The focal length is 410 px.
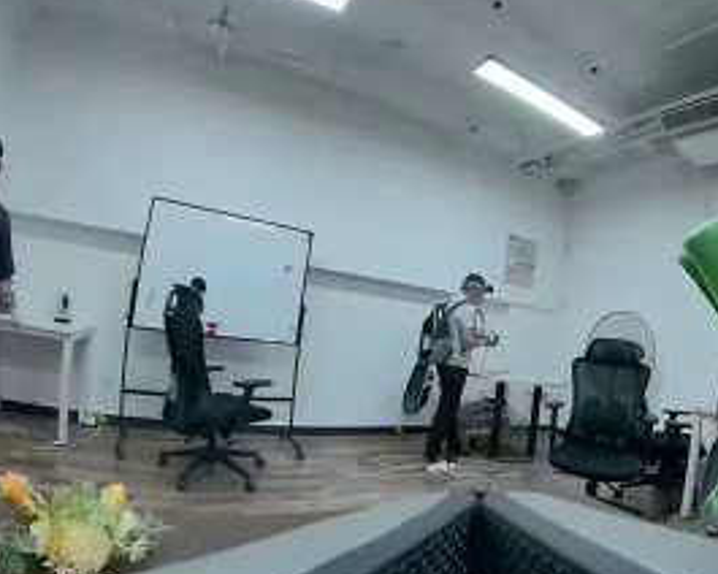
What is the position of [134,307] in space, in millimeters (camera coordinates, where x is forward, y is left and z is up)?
(2754, 1530, -130)

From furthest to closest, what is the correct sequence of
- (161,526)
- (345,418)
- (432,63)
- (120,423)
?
(345,418) > (432,63) > (120,423) > (161,526)

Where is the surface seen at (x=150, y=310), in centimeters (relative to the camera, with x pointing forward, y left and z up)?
(280.1, 143.4, -15.0)

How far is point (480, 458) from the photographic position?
309.5 cm

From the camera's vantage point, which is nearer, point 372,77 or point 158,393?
point 158,393

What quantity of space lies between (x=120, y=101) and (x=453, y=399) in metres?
3.429

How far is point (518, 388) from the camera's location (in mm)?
3881

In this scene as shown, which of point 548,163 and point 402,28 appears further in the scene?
point 548,163

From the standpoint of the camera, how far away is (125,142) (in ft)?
9.819

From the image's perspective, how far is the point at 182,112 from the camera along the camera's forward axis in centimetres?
312.4

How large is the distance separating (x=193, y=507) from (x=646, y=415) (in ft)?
8.800

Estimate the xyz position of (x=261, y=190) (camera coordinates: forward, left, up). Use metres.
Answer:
(3.334, 0.796, 0.766)

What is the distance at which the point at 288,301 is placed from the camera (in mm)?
3137

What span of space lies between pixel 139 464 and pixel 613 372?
9.962 ft

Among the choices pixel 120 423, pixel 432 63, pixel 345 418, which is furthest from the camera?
pixel 345 418

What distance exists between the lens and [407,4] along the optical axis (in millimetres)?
2563

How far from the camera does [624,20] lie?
84.94 inches

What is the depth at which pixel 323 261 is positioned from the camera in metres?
3.483

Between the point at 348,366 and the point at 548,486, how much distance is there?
1.913m

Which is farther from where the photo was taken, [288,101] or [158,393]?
[288,101]

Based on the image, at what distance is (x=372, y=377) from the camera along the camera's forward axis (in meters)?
3.645

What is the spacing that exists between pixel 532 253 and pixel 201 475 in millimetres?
3709

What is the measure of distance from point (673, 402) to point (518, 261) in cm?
212.7
